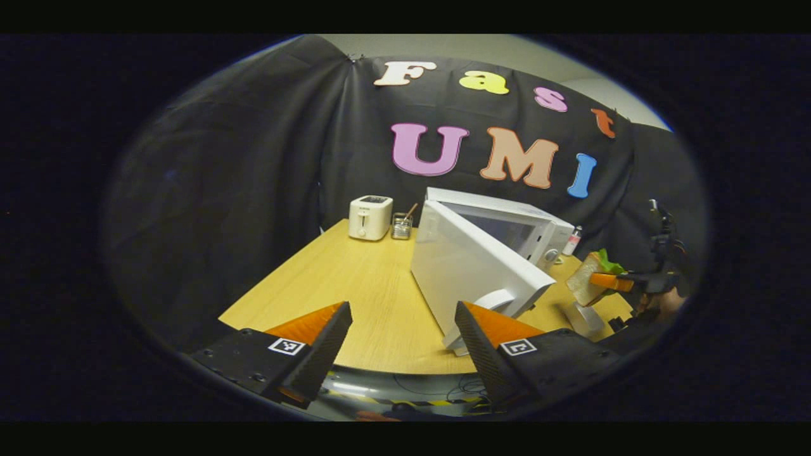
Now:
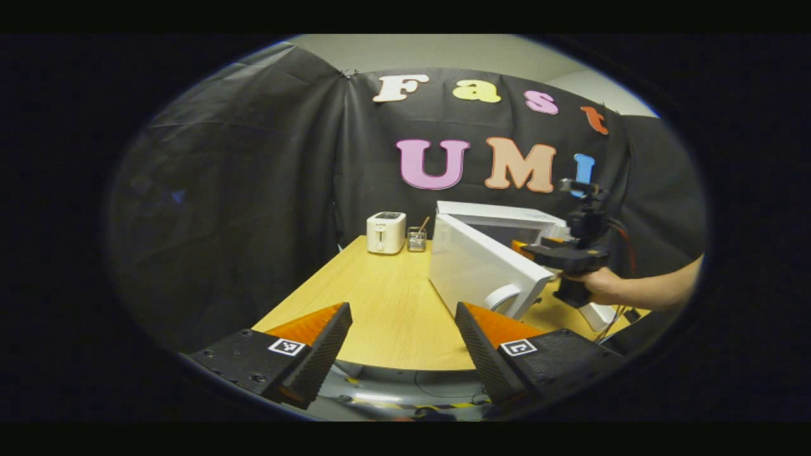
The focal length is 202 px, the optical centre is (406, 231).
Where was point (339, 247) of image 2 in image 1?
[321, 230]
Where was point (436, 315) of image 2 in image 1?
[415, 308]
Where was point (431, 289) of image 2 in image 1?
[411, 280]
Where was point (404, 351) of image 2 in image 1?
[378, 348]
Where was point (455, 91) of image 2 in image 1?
[461, 80]
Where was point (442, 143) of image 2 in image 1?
[440, 129]
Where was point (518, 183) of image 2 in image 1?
[515, 176]
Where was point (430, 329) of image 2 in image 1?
[408, 325]
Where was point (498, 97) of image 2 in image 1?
[506, 90]
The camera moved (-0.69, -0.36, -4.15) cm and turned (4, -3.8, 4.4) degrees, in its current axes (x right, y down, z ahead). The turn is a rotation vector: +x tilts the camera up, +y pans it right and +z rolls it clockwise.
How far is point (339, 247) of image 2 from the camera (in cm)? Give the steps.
Match in image 1: (321, 230)
Lens distortion: small
With the camera's turn undone = (321, 230) rotated by (-4, 3.8, -4.4) degrees = (337, 250)
Disparity in y = 250 - 247 = 3 px, too small to triangulate
Depth by eye ≈ 101.5 cm
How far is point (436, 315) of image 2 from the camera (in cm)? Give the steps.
Match in image 1: (415, 308)
Lens distortion: too large to triangulate
Depth by eye ≈ 43.1 cm
